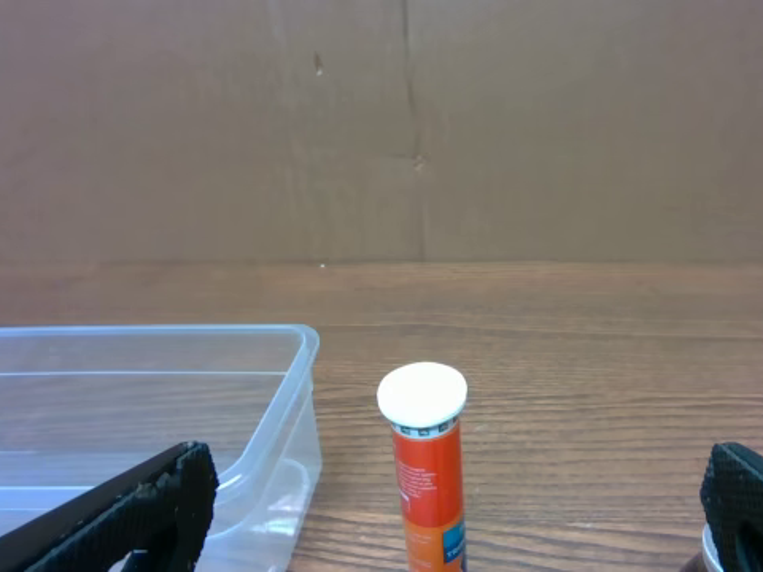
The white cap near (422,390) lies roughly 0.105 m from the fingertips.
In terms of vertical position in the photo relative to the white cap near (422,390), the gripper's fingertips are further down.
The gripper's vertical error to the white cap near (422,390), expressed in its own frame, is 0.048 m down.
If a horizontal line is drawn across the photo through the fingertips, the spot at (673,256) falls above it.
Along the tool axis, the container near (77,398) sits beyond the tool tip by 0.223 m.
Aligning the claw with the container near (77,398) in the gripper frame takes 0.268 m left and 0.154 m down.
